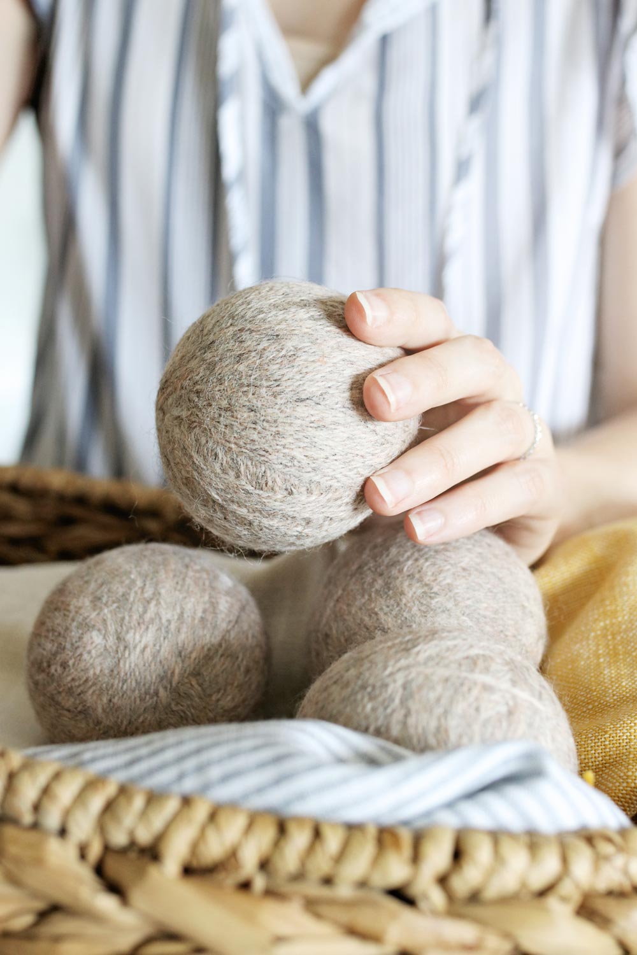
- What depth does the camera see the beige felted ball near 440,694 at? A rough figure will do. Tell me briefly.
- Roughly 31 centimeters.
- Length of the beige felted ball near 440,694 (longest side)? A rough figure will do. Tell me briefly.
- Around 7 centimeters, longest side.
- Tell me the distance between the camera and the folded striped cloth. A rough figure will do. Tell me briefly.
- Roughly 28 centimeters.
